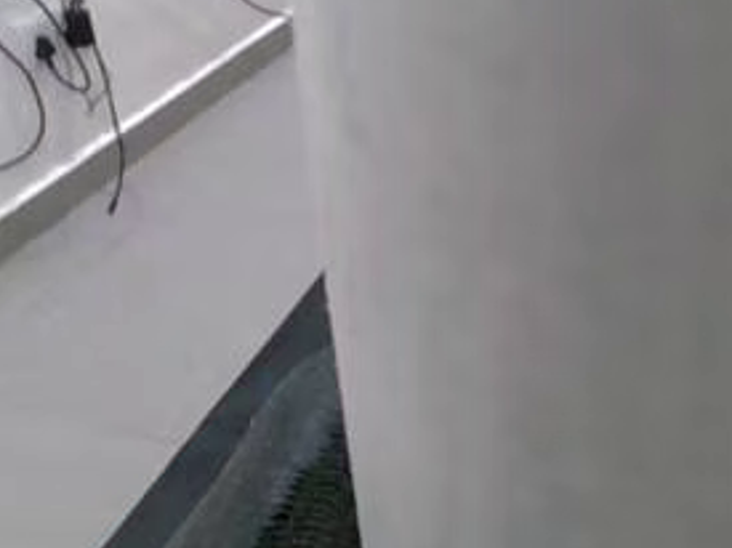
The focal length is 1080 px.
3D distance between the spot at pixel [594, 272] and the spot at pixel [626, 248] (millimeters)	2
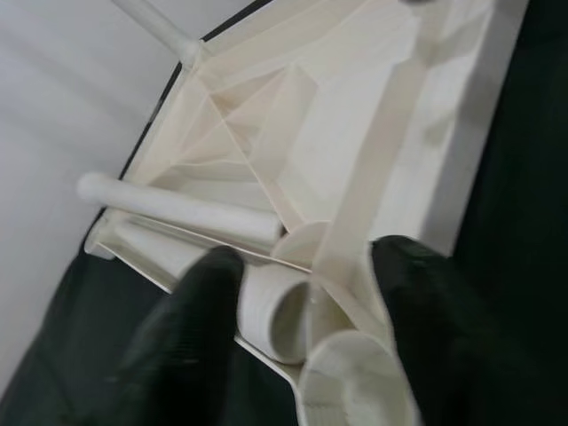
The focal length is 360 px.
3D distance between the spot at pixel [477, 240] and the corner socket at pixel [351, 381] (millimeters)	87
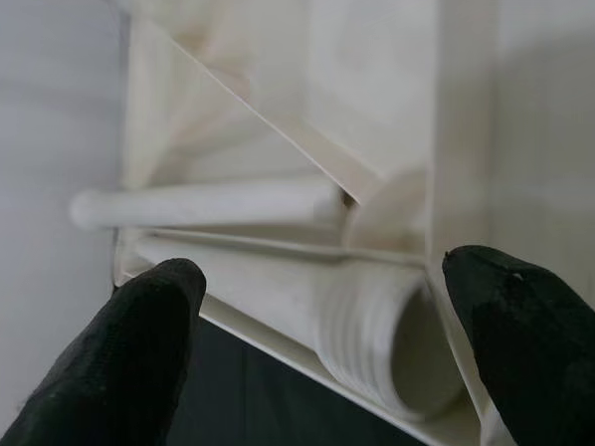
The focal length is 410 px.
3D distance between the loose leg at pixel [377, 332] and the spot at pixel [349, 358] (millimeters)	14
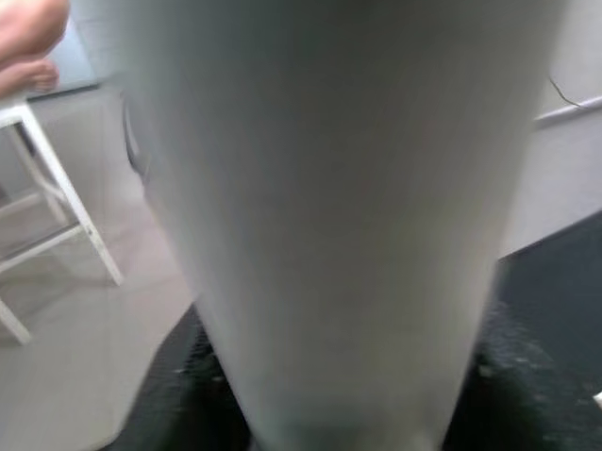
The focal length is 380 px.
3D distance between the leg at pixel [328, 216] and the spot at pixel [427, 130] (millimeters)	23
